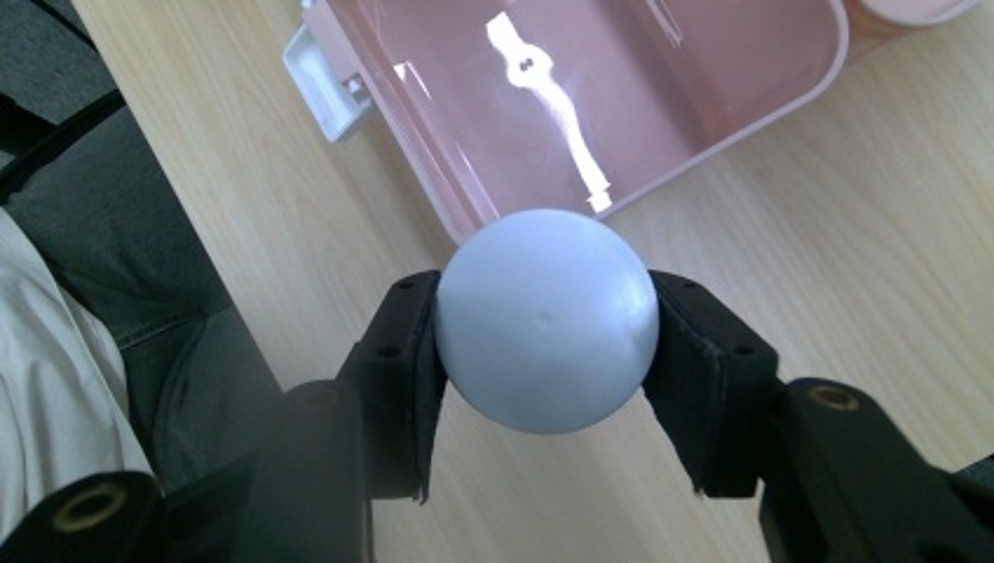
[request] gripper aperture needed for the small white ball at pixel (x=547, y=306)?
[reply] about 1.6 in
